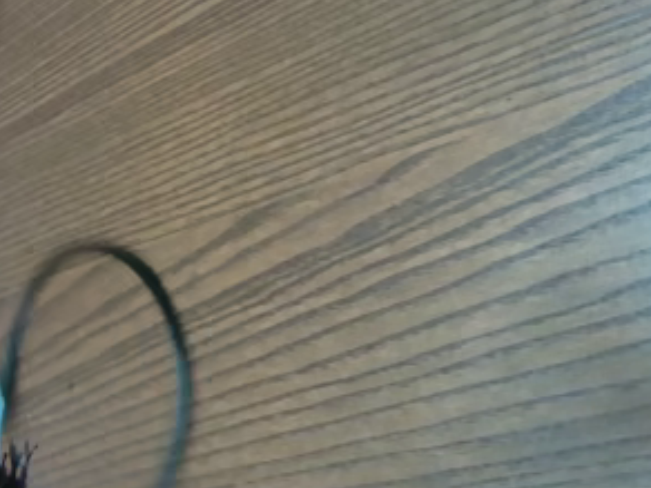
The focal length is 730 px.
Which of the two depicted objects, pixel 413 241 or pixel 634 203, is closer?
pixel 634 203

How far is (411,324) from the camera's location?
0.256 m

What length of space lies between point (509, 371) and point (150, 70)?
0.216 m

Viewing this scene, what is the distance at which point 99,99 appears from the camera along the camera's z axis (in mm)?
363

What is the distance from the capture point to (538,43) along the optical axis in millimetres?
233

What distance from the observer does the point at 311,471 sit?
27.9 centimetres

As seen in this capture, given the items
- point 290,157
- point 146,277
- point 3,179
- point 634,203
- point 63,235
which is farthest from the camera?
point 3,179

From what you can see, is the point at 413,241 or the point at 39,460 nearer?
the point at 413,241

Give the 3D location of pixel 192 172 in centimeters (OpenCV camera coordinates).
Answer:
(-5.8, -3.2, 32.3)

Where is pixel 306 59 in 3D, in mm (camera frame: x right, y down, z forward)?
(-7, -74, 289)

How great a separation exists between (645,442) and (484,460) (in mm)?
53

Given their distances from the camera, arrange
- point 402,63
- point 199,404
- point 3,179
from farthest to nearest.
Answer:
point 3,179 > point 199,404 > point 402,63

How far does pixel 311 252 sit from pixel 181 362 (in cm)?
8.3

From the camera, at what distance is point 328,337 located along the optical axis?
27.7 centimetres

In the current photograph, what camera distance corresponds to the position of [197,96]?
0.324 metres

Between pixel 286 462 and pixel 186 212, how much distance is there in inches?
4.55

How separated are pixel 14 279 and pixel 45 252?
0.029 meters

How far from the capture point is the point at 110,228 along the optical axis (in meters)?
0.352

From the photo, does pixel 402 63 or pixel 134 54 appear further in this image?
pixel 134 54

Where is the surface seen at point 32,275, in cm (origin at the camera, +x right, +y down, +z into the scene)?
(-15.0, 1.6, 38.6)

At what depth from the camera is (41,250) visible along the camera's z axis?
1.256 ft

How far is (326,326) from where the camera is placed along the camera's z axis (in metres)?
0.278

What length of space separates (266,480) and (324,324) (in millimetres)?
68
